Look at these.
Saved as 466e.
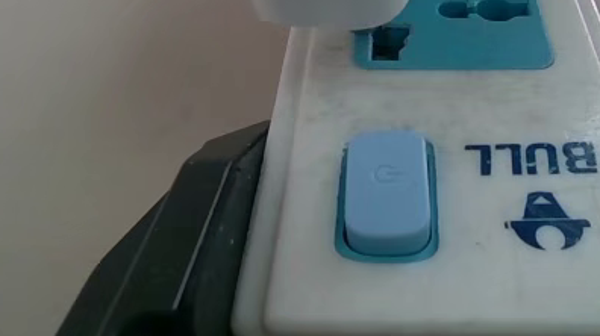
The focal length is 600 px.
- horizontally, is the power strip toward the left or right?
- right
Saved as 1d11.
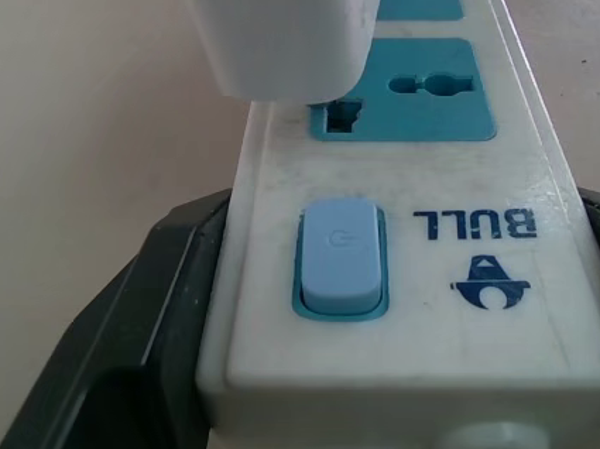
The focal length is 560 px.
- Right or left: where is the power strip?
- right
